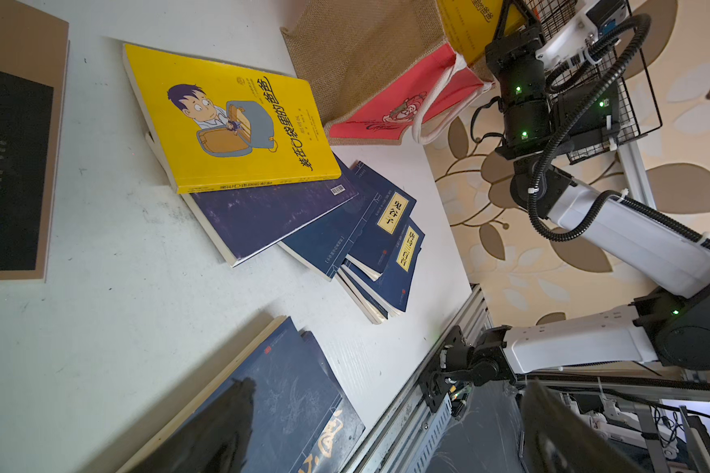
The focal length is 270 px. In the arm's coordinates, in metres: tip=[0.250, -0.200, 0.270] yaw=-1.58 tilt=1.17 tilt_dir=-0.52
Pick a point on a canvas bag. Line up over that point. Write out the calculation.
Canvas bag: pixel (374, 56)
Where the gripper would land: (174, 392)
Offset right in the image ≈ 0.082 m
Offset up in the image ≈ 0.398 m
Image right, in the arm's axes = (cos(yaw), sin(yaw)) = (cos(-1.58), sin(-1.58)) = (-0.009, -1.000)
Image up, in the arm's axes = (-sin(yaw), cos(yaw)) = (1.000, -0.009)
Move = offset right × image right + offset up × image up = 0.082 × (-0.009, -1.000) + 0.398 × (1.000, -0.009) = (0.397, -0.086) m
Target = tip + move = (0.250, -0.200) + (0.397, -0.086) = (0.647, -0.286) m
Length of the move = √(0.397² + (-0.086)²) = 0.406 m
Lined up to begin with (within 0.02 m)? 0.406 ≥ 0.02, so no
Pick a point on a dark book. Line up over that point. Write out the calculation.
Dark book: pixel (320, 244)
Where the gripper would land: (174, 392)
Offset right in the image ≈ 0.107 m
Offset up in the image ≈ 0.166 m
Image right, in the arm's axes = (cos(yaw), sin(yaw)) = (cos(-1.58), sin(-1.58)) = (-0.009, -1.000)
Image up, in the arm's axes = (-sin(yaw), cos(yaw)) = (1.000, -0.009)
Move = offset right × image right + offset up × image up = 0.107 × (-0.009, -1.000) + 0.166 × (1.000, -0.009) = (0.165, -0.108) m
Target = tip + move = (0.250, -0.200) + (0.165, -0.108) = (0.415, -0.308) m
Length of the move = √(0.165² + (-0.108)²) = 0.197 m
Lined up to begin with (within 0.02 m)? 0.197 ≥ 0.02, so no
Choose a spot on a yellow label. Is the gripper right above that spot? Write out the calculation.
Yellow label: pixel (387, 221)
Where the gripper would land: (174, 392)
Offset right in the image ≈ 0.219 m
Offset up in the image ≈ 0.240 m
Image right, in the arm's axes = (cos(yaw), sin(yaw)) = (cos(-1.58), sin(-1.58)) = (-0.009, -1.000)
Image up, in the arm's axes = (-sin(yaw), cos(yaw)) = (1.000, -0.009)
Move = offset right × image right + offset up × image up = 0.219 × (-0.009, -1.000) + 0.240 × (1.000, -0.009) = (0.238, -0.221) m
Target = tip + move = (0.250, -0.200) + (0.238, -0.221) = (0.488, -0.421) m
Length of the move = √(0.238² + (-0.221)²) = 0.325 m
Lined up (within 0.02 m)? 0.325 ≥ 0.02, so no
